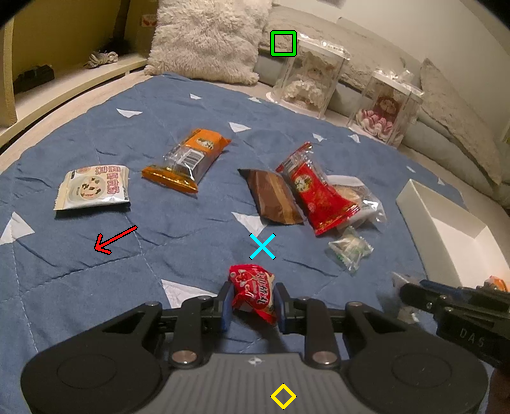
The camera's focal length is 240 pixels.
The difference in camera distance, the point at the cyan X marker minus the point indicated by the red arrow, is 7.0 centimetres.
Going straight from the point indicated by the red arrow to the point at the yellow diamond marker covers 16.3 centimetres.
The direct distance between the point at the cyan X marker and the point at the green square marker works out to 77.3 centimetres.
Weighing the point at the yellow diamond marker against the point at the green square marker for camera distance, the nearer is the point at the yellow diamond marker.
